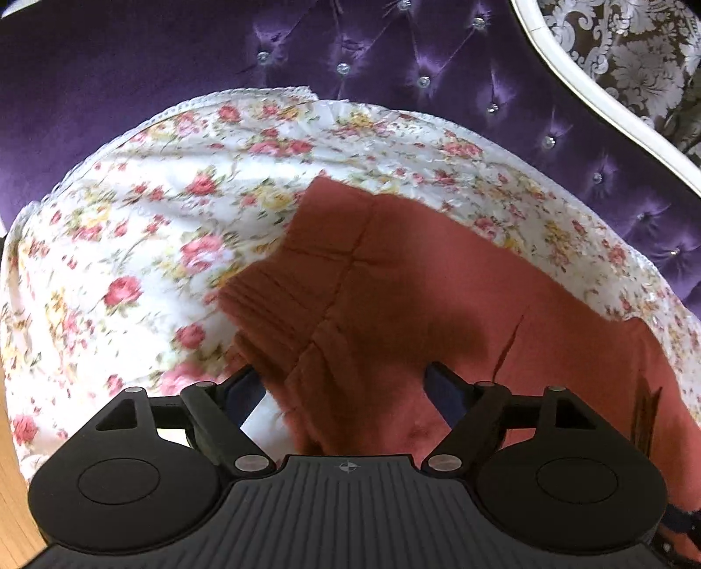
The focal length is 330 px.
Need to know the nearer one: the spot at (109, 202) or the pants seen at (394, 315).
It looks like the pants seen at (394, 315) is nearer.
Can you estimate how far the floral sheet seen at (132, 263) is from the pants seen at (394, 315)?
I get 161 millimeters.
330 millimeters — is the spot at (315, 328) closer than that to the camera? Write 1 for yes and 0 for no.
1
how far away is the floral sheet seen at (132, 263) from the camera in this shot
The floral sheet seen at (132, 263) sits about 171 millimeters away.
Find the distance between the spot at (142, 144) and the camera.
Roughly 225 millimeters from the viewpoint.
Would the spot at (211, 261) be farther from the viewpoint than the spot at (510, 143)? Write 1 for yes and 0 for no.
0
What's the range from the camera to the spot at (342, 378)?
139 millimeters.
How far is the spot at (204, 305) from where the picture was taken?
That's 169 millimeters.
